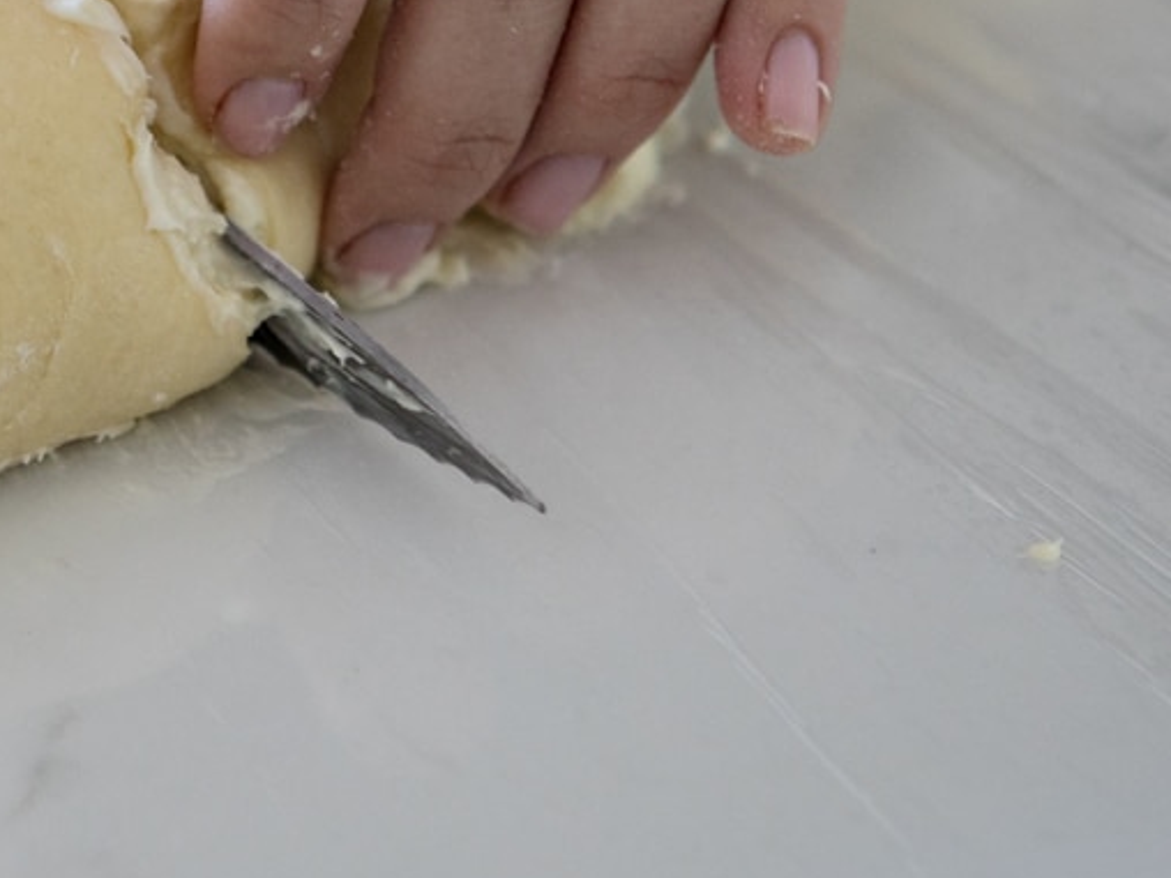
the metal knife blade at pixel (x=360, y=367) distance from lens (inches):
11
